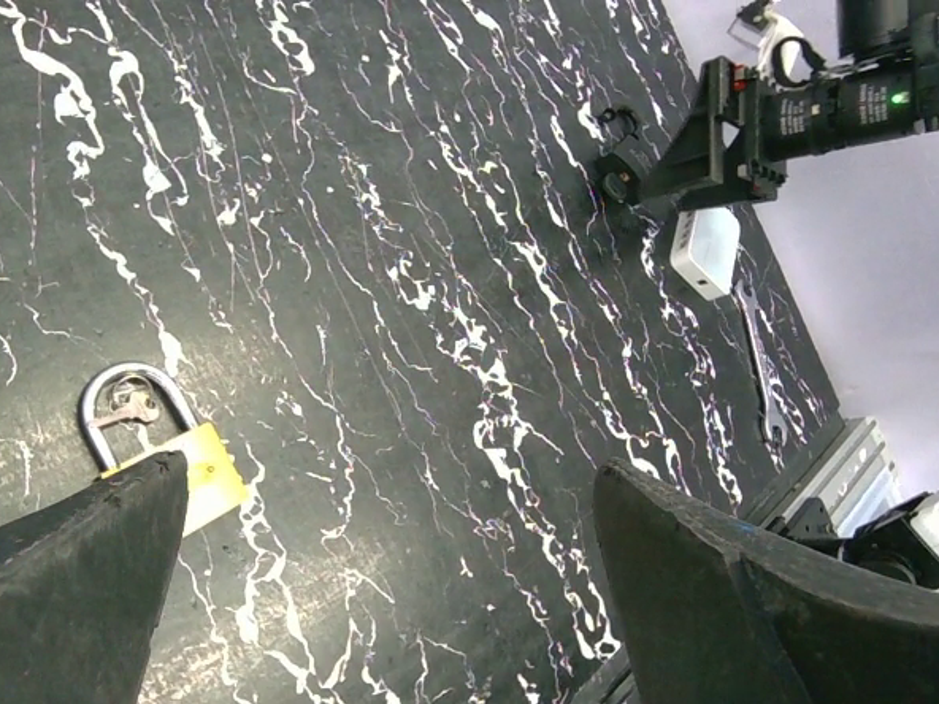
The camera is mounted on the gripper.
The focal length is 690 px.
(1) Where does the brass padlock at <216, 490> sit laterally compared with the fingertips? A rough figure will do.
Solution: left: 10 centimetres
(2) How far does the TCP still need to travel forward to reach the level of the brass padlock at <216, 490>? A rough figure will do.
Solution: 12 centimetres
